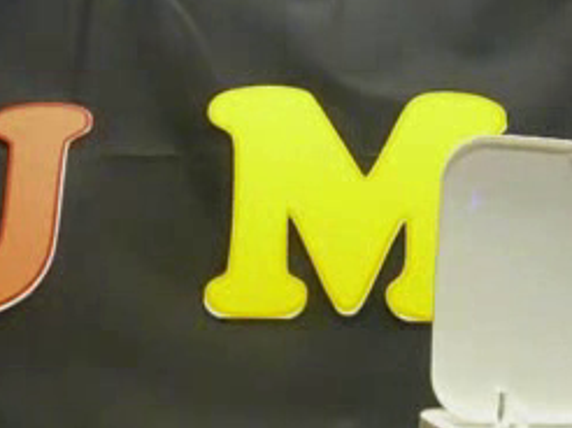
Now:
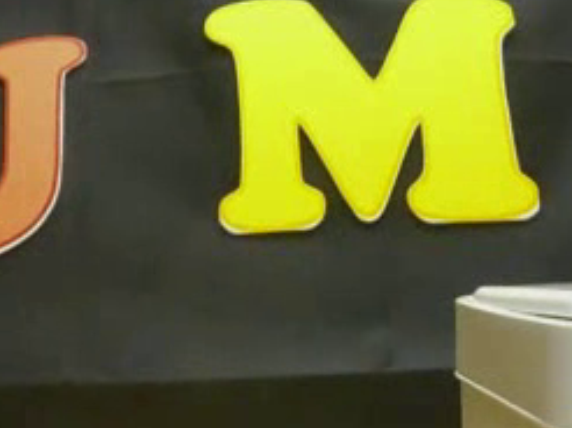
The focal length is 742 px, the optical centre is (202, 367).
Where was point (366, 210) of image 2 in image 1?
[345, 304]
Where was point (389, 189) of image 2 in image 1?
[369, 286]
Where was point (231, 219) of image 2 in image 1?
[215, 303]
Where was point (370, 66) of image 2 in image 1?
[364, 162]
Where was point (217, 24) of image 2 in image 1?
[220, 107]
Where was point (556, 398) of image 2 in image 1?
out of view
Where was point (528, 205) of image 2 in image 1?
hidden
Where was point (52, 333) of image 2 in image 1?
[31, 396]
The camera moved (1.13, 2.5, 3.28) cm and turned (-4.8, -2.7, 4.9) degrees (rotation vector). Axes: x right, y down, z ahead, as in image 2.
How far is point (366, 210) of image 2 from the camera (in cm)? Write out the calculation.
Match in image 1: (345, 304)
Lens distortion: too large to triangulate
Depth by eye ≈ 80.4 cm
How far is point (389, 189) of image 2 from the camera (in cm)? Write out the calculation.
Match in image 1: (369, 286)
Lens distortion: too large to triangulate
Depth by eye ≈ 80.1 cm
